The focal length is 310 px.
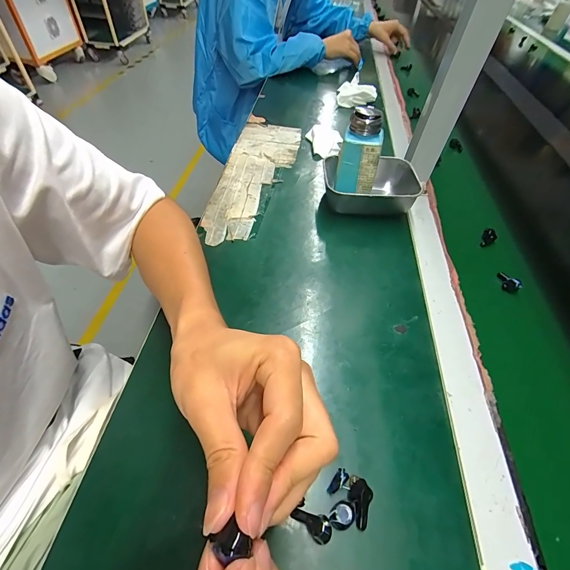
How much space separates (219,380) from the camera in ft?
0.557

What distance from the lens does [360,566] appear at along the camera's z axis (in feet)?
0.705

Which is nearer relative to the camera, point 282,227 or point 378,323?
point 378,323

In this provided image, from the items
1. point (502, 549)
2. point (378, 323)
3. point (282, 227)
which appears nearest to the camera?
point (502, 549)

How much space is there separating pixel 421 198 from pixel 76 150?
0.471 meters

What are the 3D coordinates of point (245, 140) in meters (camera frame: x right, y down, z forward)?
(-0.074, -0.276, 0.590)

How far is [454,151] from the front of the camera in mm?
629

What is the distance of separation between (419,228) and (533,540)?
1.173 ft

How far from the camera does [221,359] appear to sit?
17.5 centimetres

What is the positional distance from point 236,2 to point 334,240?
72.1cm

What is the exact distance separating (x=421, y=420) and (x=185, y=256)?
261 mm

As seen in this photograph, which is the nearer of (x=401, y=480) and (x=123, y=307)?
(x=401, y=480)

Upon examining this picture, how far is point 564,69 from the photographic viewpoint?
1.273m

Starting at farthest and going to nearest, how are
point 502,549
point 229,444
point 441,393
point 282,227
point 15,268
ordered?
point 282,227
point 441,393
point 15,268
point 502,549
point 229,444

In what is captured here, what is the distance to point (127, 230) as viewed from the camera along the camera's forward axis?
12.90 inches

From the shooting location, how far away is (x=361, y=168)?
0.415 meters

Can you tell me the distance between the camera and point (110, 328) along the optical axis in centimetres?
55.6

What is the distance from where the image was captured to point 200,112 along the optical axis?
1041mm

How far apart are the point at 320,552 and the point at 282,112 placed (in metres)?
0.751

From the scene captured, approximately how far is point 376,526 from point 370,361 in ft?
0.435

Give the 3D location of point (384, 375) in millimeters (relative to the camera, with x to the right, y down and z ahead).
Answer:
(97, 89, 303)

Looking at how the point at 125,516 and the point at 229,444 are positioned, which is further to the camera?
the point at 125,516

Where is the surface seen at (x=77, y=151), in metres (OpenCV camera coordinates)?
(-0.185, -0.120, 0.276)
